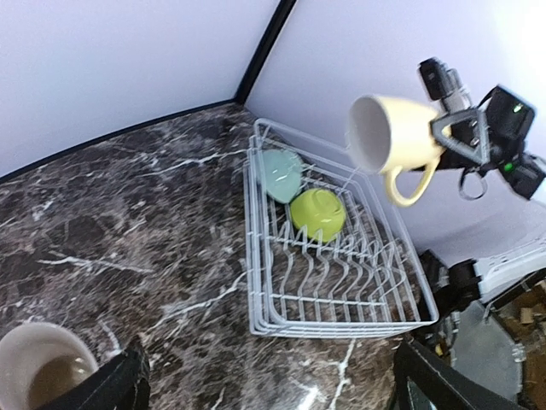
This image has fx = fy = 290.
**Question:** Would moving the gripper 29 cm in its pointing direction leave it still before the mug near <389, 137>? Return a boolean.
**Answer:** false

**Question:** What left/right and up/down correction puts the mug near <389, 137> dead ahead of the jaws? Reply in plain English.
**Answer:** Move 11 cm right and 5 cm up to align with the mug near <389, 137>.

